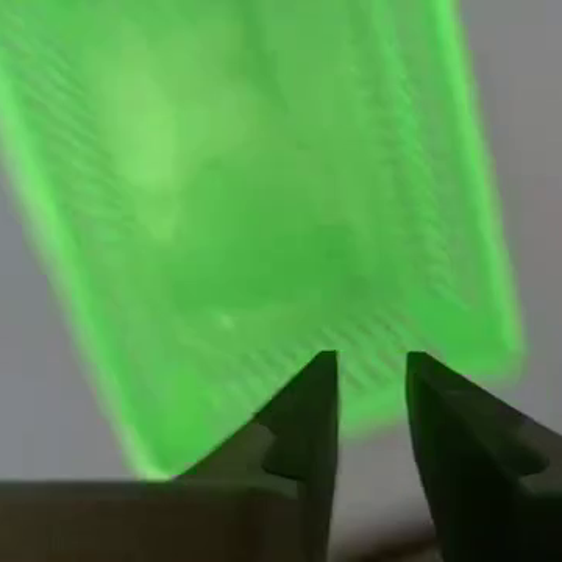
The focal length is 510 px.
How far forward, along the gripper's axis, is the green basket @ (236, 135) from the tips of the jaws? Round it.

about 7 cm

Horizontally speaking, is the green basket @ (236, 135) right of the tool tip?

nope

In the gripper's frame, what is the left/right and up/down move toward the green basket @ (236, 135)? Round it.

left 4 cm / up 5 cm

